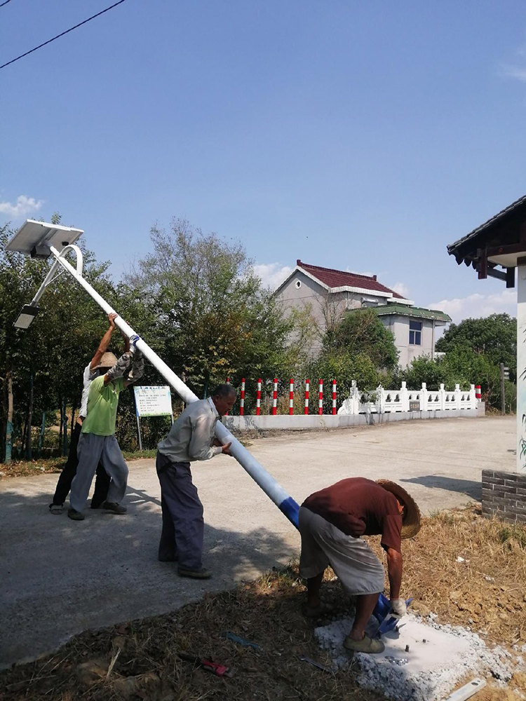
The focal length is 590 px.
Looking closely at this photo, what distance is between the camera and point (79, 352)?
11.2m

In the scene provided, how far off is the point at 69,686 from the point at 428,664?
2.11m

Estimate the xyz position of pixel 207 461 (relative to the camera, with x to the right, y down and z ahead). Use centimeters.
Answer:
(-104, 208, 1111)

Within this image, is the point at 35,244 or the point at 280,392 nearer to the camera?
the point at 35,244

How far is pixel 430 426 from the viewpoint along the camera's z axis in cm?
1955

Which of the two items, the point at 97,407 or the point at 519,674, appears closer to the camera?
the point at 519,674

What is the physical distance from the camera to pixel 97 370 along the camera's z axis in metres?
6.86

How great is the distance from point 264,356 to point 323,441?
3.25 meters

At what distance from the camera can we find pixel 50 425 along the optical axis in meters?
14.3

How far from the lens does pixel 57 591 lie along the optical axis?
4.57 m

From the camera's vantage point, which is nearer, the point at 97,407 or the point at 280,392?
the point at 97,407

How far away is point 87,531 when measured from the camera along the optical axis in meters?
6.18

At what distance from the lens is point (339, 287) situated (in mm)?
32812

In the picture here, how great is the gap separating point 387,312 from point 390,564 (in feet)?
94.5

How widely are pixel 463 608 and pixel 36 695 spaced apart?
3.03m

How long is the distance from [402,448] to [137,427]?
5969mm

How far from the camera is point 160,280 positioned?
904 inches

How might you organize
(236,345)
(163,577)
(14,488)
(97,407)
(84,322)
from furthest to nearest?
(236,345)
(84,322)
(14,488)
(97,407)
(163,577)

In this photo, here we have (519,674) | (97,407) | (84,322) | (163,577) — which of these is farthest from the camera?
(84,322)

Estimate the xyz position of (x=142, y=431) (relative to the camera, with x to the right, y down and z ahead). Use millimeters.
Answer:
(-2726, 1826, 13359)

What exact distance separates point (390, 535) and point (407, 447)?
10343 mm

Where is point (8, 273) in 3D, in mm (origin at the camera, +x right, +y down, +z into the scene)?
(-4096, -1245, 9523)

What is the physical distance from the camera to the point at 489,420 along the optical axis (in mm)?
23828
